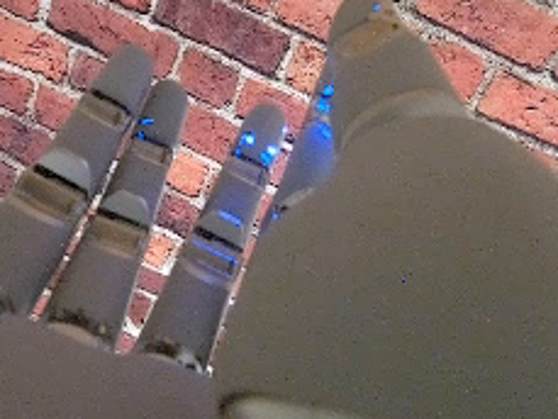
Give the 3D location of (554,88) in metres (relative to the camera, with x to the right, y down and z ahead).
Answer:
(0.333, -0.137, 0.731)

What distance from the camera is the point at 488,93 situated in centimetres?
73.6

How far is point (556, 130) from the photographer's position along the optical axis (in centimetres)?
75.3

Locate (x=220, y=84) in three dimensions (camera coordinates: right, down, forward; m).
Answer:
(-0.086, -0.159, 0.746)

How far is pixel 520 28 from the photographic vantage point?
0.703 metres

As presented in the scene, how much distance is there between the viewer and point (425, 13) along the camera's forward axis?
0.699 meters

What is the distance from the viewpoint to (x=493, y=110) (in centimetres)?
74.5

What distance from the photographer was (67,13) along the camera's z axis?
0.716 meters

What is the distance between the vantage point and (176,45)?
2.386 feet

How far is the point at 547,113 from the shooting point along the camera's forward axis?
74.5cm

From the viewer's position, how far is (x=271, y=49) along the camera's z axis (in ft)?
2.374
